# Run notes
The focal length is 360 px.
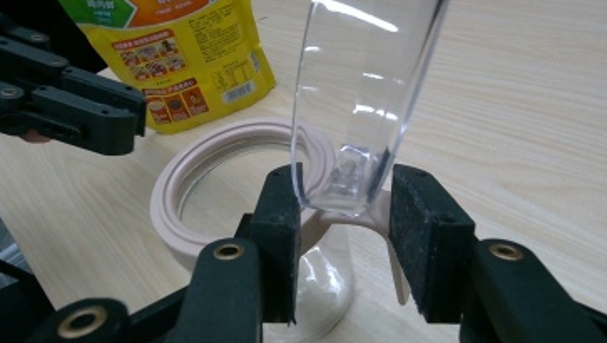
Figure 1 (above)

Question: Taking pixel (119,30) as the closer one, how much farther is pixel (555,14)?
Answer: approx. 10.3 cm

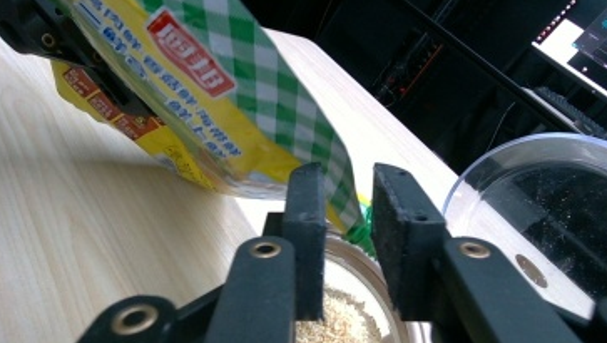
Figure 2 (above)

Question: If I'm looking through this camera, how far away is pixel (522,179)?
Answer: approx. 15.2 cm

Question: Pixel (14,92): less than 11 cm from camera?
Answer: no

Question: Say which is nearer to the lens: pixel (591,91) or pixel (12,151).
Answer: pixel (12,151)

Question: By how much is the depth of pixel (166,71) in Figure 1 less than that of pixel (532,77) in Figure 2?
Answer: 134.5 cm

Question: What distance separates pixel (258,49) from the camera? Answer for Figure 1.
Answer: approx. 34.8 cm

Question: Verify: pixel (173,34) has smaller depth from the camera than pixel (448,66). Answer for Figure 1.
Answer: yes

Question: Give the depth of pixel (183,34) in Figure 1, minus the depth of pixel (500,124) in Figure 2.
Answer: -153.0 cm

